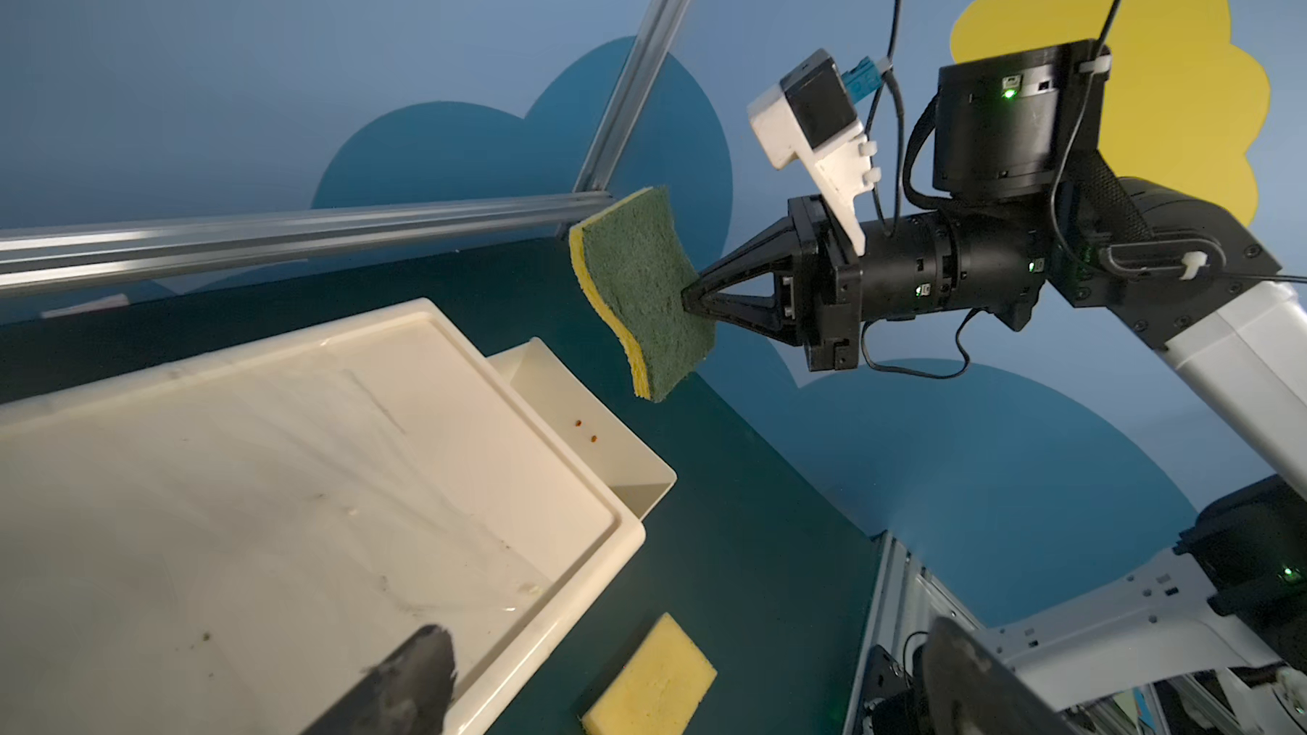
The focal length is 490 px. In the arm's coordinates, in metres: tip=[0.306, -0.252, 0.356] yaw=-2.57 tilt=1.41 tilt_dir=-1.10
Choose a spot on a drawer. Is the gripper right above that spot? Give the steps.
Drawer: at (639, 477)
Where the gripper would land: below the picture
Error right in the picture ≈ 0.091 m
Error up in the picture ≈ 0.242 m
Picture right, in the arm's axes = (cos(yaw), sin(yaw)) = (cos(-2.57), sin(-2.57)) = (-0.841, -0.541)
Picture up, in the arm's axes = (-sin(yaw), cos(yaw)) = (0.541, -0.841)
Move = error right × picture right + error up × picture up = 0.091 × (-0.841, -0.541) + 0.242 × (0.541, -0.841) = (0.054, -0.253) m
New position = tip + move = (0.306, -0.252) + (0.054, -0.253) = (0.360, -0.505) m
Distance to move = √(0.054² + (-0.253)²) = 0.259 m
Lined up (within 0.02 m)? 0.259 ≥ 0.02, so no
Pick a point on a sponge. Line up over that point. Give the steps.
Sponge: at (646, 292)
Where the gripper would land: below the picture
Error right in the picture ≈ 0.006 m
Error up in the picture ≈ 0.205 m
Picture right, in the arm's axes = (cos(yaw), sin(yaw)) = (cos(-2.57), sin(-2.57)) = (-0.841, -0.541)
Picture up, in the arm's axes = (-sin(yaw), cos(yaw)) = (0.541, -0.841)
Move = error right × picture right + error up × picture up = 0.006 × (-0.841, -0.541) + 0.205 × (0.541, -0.841) = (0.106, -0.176) m
New position = tip + move = (0.306, -0.252) + (0.106, -0.176) = (0.412, -0.428) m
Distance to move = √(0.106² + (-0.176)²) = 0.205 m
Lined up before the move (within 0.02 m)? 0.205 ≥ 0.02, so no
